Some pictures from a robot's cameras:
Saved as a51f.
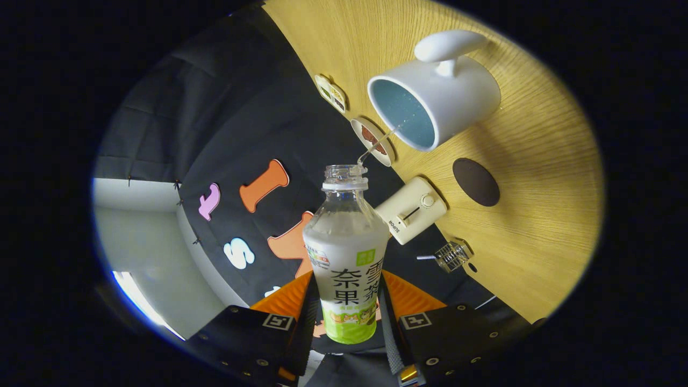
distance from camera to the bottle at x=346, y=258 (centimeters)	9.6
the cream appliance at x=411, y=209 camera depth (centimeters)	36.7
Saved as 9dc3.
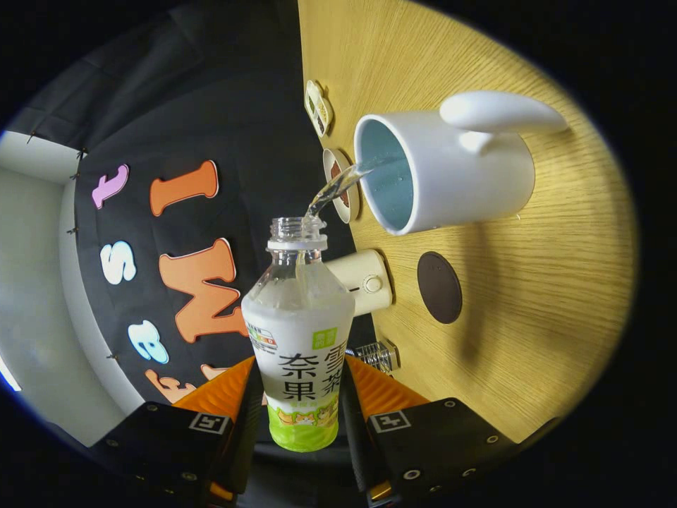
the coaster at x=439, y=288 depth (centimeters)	25.0
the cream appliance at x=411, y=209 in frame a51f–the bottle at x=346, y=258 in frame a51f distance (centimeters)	30.4
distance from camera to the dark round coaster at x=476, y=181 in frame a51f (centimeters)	20.7
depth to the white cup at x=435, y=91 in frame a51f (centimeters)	7.1
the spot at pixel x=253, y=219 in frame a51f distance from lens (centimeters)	80.9
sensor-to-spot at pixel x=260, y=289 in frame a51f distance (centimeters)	82.3
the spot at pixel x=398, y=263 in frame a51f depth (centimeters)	66.9
